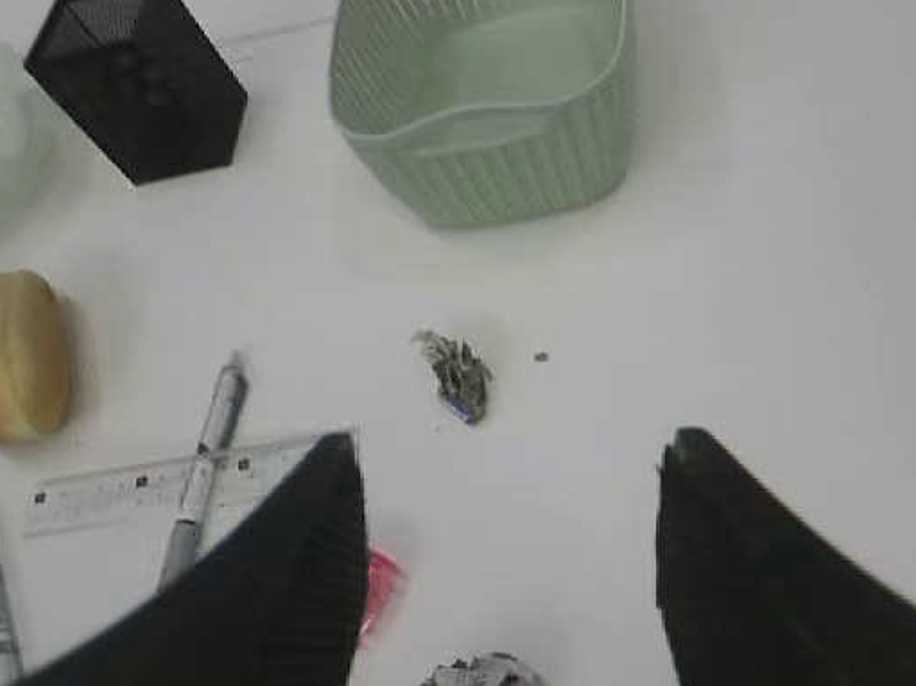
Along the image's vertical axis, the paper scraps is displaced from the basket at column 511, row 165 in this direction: down.
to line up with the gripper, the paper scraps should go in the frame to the right.
